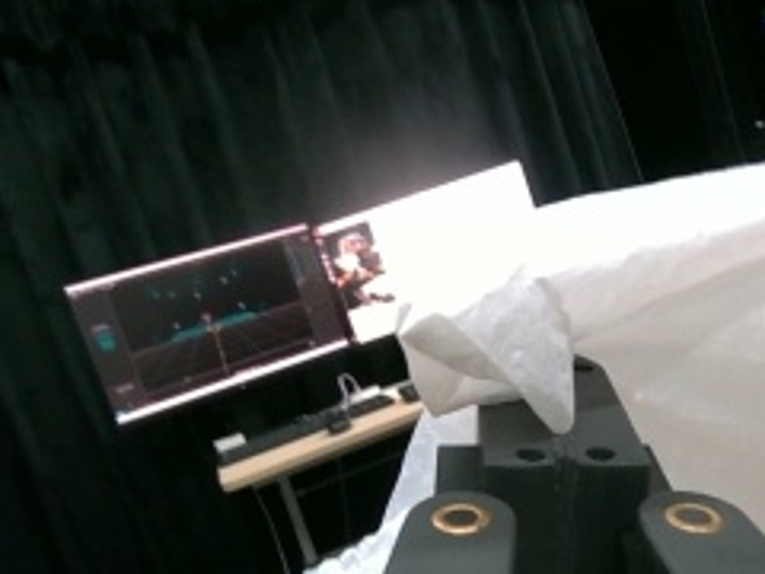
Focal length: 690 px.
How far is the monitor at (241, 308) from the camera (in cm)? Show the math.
Actual size: about 59.0 cm
Endpoints: (92, 356), (329, 281)
Size in pixels = sqrt((329 - 92)^2 + (356 - 281)^2) = 249 px
Depth = focal length * actual size / size in pixels = 690 * 59.0 / 249 = 163.5 cm
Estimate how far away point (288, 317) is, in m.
1.775
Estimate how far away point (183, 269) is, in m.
1.684
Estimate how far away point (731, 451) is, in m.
0.138
